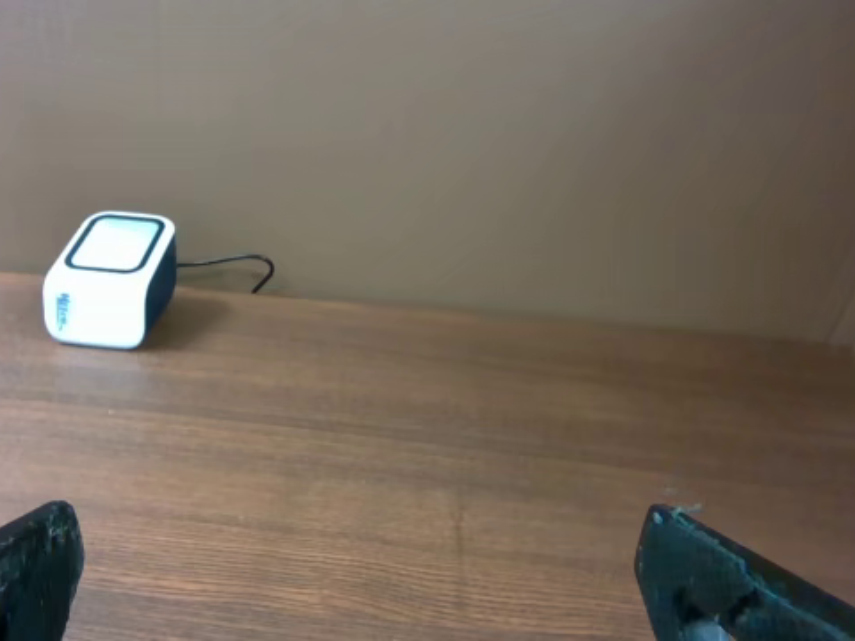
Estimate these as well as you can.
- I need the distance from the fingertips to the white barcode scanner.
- 450 mm
